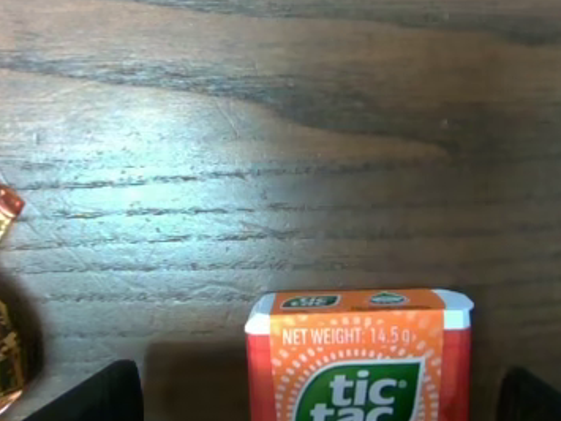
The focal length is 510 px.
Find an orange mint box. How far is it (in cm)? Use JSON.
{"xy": [357, 352], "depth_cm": 8.4}
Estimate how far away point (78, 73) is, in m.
0.098
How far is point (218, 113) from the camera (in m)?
0.099
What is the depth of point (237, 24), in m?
0.098
